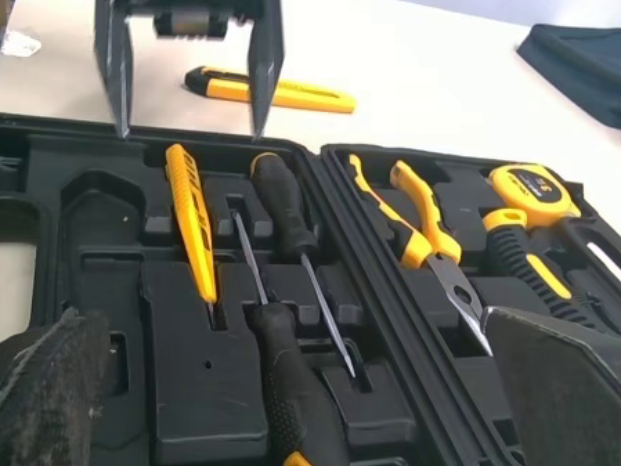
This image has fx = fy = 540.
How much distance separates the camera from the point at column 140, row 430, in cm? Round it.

17cm

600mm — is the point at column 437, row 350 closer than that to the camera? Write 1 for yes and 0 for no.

1

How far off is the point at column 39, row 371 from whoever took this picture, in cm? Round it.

6cm

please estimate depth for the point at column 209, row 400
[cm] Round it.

18cm

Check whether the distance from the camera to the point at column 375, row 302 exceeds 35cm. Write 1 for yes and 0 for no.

0

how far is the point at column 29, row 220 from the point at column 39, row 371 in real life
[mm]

194mm

